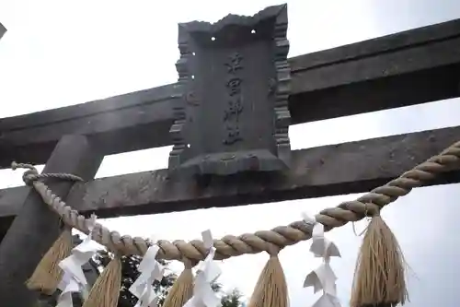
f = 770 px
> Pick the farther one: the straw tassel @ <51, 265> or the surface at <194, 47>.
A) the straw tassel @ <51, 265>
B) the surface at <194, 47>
B
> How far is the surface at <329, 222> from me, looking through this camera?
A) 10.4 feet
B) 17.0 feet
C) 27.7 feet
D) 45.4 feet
A
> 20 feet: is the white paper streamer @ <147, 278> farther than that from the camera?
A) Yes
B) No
B
